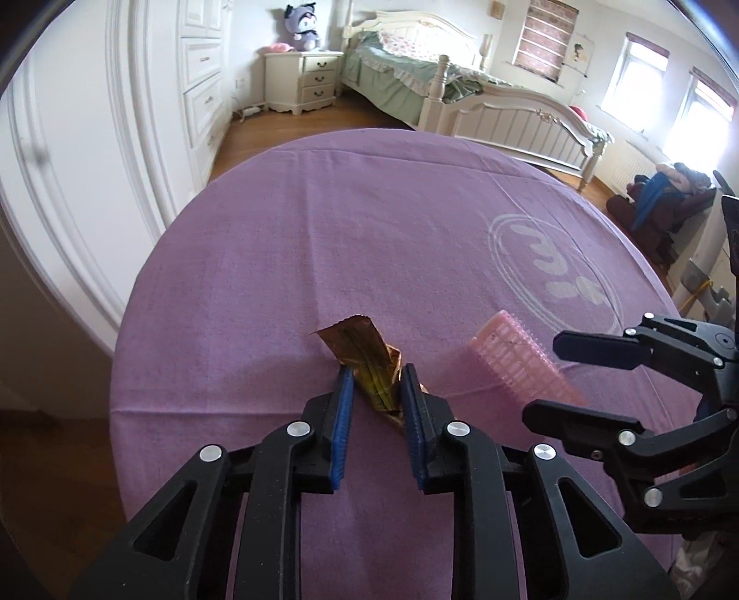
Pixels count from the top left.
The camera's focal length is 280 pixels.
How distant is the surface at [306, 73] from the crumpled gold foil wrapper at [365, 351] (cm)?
266.3 centimeters
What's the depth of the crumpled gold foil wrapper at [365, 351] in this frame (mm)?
125 millimeters
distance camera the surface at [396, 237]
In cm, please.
20.2 centimeters
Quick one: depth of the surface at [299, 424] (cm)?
7.9 centimeters
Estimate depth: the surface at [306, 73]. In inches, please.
69.6 inches
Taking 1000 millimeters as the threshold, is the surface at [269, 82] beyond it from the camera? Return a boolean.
true
